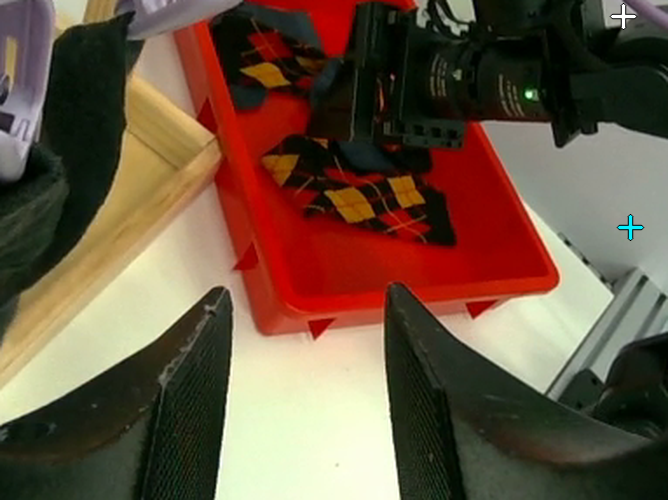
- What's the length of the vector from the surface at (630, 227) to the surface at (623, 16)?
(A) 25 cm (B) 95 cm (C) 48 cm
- A
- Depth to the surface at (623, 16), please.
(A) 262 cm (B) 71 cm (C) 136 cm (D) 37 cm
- B
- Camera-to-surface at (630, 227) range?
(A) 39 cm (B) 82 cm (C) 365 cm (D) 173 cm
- B
